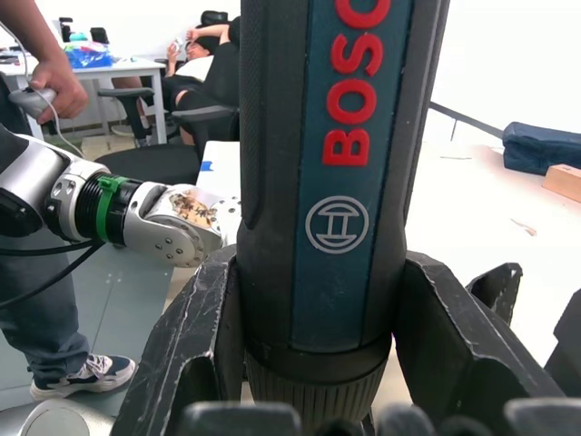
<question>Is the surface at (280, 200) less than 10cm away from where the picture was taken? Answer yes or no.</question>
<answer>yes</answer>
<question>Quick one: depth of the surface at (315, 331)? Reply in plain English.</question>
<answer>Around 7.5cm.</answer>
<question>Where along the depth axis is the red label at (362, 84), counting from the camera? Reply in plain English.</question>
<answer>Roughly 5.8cm.</answer>
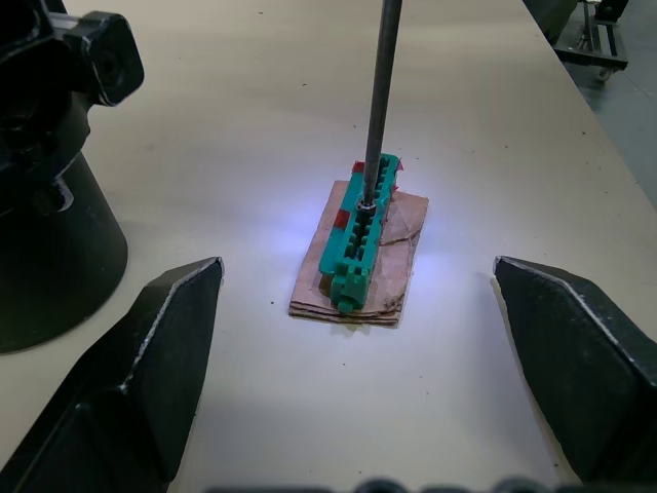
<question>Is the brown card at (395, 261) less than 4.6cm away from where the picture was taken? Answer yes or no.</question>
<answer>no</answer>
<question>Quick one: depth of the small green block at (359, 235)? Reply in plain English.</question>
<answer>Around 10.3cm.</answer>
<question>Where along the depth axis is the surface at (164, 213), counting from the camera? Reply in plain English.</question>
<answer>Roughly 12.3cm.</answer>
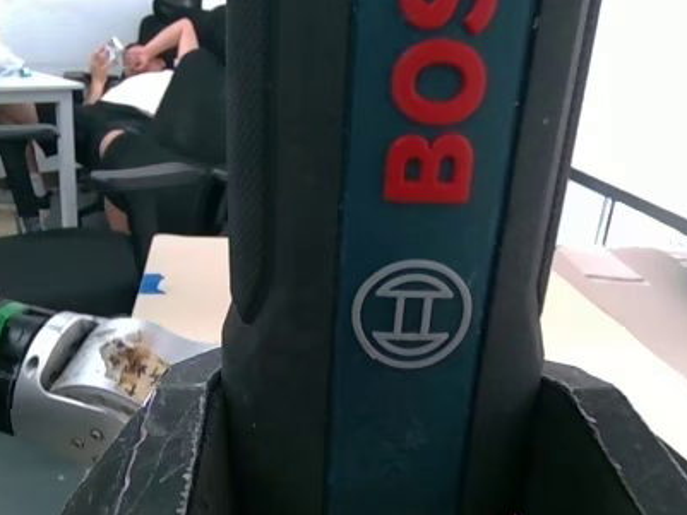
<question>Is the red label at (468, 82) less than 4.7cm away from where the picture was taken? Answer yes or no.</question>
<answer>no</answer>
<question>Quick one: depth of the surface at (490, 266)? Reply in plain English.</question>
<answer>Around 6.6cm.</answer>
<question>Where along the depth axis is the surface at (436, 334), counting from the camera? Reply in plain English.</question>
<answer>Roughly 6.6cm.</answer>
